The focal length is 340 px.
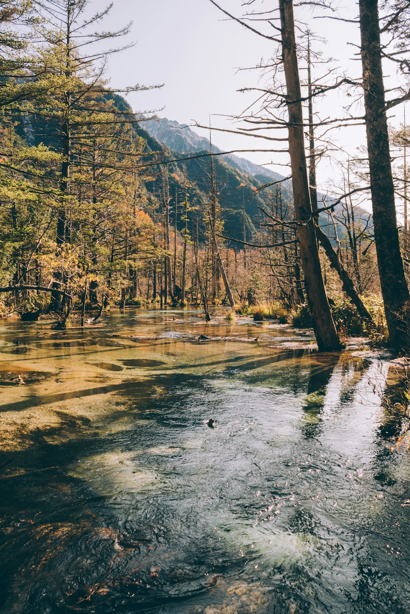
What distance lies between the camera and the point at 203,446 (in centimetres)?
366

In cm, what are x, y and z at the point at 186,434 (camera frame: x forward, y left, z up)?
(400, 22, -150)

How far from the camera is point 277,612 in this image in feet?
5.61

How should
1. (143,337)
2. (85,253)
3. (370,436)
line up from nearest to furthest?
(370,436) < (143,337) < (85,253)

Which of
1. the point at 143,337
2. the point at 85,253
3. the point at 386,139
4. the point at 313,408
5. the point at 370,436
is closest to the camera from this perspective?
the point at 370,436

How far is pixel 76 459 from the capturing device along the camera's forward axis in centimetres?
335

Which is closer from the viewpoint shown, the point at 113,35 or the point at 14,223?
the point at 113,35

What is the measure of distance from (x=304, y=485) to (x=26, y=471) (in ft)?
8.07

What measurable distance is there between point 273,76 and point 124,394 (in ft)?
26.6

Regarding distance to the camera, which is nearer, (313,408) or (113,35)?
(313,408)

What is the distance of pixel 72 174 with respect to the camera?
17.8m

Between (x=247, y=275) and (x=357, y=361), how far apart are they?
83.1ft

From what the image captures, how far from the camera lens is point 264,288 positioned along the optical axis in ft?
81.7

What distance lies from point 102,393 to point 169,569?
3.91 metres

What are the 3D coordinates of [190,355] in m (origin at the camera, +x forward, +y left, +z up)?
(9.10, 0.40, -1.29)

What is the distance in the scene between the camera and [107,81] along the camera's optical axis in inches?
684

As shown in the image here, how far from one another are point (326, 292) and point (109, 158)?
1943 cm

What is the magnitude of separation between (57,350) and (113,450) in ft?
21.8

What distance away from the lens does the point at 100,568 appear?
1998 mm

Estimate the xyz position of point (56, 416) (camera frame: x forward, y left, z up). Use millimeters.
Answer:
(4539, 1979, -1460)

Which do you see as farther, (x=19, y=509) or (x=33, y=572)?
(x=19, y=509)

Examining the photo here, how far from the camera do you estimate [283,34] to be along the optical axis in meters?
7.84

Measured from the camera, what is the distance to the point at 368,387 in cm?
566
